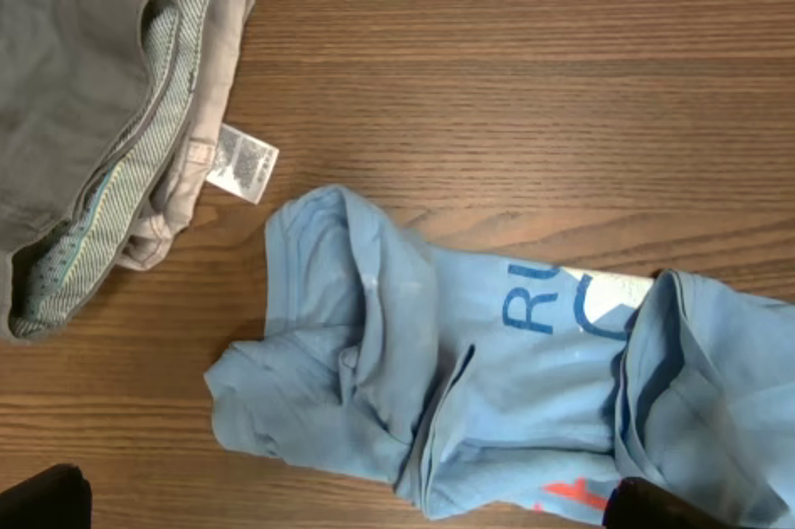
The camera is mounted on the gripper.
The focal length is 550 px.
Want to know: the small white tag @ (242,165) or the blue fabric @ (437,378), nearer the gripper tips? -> blue fabric
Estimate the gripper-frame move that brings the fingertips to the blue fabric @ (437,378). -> right by 0.047 m; down by 0.094 m; forward by 0.176 m
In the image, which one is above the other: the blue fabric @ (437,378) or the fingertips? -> the blue fabric @ (437,378)
